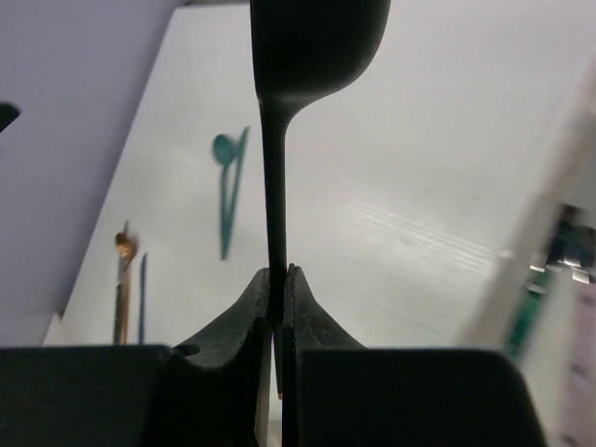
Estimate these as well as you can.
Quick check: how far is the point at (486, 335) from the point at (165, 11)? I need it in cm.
78.8 centimeters

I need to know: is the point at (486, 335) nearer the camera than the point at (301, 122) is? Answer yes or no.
Yes

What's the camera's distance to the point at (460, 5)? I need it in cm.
35.5 centimeters

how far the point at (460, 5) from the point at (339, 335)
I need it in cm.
38.3 centimeters

